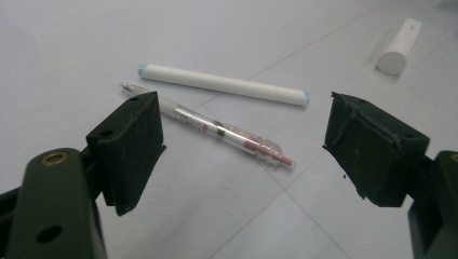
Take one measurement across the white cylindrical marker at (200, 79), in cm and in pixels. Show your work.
Real size ≈ 14.6 cm
Opposite edges: (138, 69), (309, 99)
Size in the image = √((309 - 138)² + (99 - 69)²) = 174 px
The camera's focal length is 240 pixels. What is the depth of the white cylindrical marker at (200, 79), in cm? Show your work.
Distance from the camera = focal length × real size / size in the image = 240 × 14.6 / 174 = 20.1 cm
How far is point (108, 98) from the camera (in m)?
0.188
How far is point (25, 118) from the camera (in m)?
0.171
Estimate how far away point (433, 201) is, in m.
0.065
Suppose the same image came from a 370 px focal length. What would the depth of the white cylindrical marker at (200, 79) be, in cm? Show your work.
Distance from the camera = focal length × real size / size in the image = 370 × 14.6 / 174 = 31.0 cm
